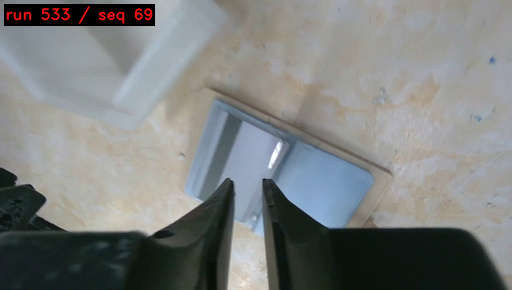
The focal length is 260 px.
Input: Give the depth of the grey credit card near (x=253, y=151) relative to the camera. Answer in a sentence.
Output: Along the camera's viewing axis, the grey credit card near (x=253, y=151) is 20.5 centimeters out.
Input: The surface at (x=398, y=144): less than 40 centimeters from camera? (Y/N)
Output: Y.
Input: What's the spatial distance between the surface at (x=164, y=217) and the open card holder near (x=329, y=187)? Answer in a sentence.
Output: Measured in 3D, the distance from the surface at (x=164, y=217) to the open card holder near (x=329, y=187) is 17.2 centimeters.
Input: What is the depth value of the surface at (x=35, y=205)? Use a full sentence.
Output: The camera's distance to the surface at (x=35, y=205) comes out to 11.9 centimeters.
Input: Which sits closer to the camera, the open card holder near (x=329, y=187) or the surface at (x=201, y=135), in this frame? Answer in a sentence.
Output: For the open card holder near (x=329, y=187) versus the surface at (x=201, y=135), closer to the camera is the open card holder near (x=329, y=187).
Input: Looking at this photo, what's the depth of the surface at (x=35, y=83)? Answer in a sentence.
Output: Along the camera's viewing axis, the surface at (x=35, y=83) is 17.1 centimeters out.
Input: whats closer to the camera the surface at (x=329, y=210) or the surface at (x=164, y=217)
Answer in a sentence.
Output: Out of the surface at (x=329, y=210) and the surface at (x=164, y=217), closest to the camera is the surface at (x=329, y=210).
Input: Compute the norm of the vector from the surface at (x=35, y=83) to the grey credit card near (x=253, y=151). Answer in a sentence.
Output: The actual distance between the surface at (x=35, y=83) and the grey credit card near (x=253, y=151) is close to 15.6 centimeters.
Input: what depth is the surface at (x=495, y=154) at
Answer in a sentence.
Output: From the lens, the surface at (x=495, y=154) is about 16.5 centimeters away.
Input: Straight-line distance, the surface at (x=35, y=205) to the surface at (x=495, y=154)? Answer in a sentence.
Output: distance from the surface at (x=35, y=205) to the surface at (x=495, y=154) is roughly 26.1 centimeters
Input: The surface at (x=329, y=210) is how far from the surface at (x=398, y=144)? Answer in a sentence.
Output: The straight-line distance between the surface at (x=398, y=144) and the surface at (x=329, y=210) is 6.9 centimeters.
